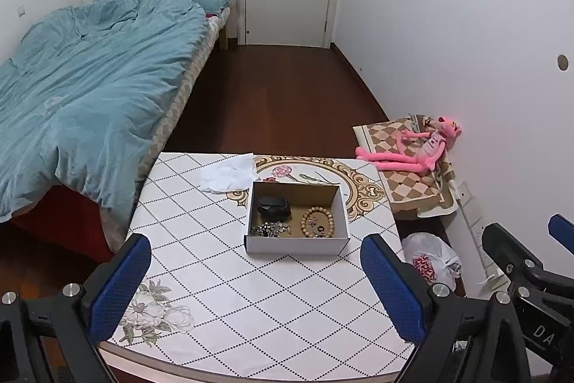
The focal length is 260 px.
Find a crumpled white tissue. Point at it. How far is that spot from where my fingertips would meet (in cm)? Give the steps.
Where the fingertips would meet: pixel (253, 227), depth ~ 13.1 cm
Crumpled white tissue: pixel (230, 174), depth ~ 59.1 cm
Forward = object depth - fingertip depth = 59.1 - 13.1 = 46.0 cm
Right of the fingertips ~ -5.4 cm
Down from the fingertips ~ -0.2 cm
Straight-line distance = sqrt(forward**2 + right**2 + down**2) = sqrt(46.0**2 + (-5.4)**2 + (-0.2)**2) = 46.3 cm
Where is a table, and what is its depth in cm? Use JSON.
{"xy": [210, 294], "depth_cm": 40.1}
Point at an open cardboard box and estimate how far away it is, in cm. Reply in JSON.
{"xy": [295, 217], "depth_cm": 51.7}
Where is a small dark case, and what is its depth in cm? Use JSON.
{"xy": [274, 206], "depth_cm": 48.0}
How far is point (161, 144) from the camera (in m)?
0.721
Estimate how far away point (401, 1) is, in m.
1.066
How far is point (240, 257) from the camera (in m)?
0.455
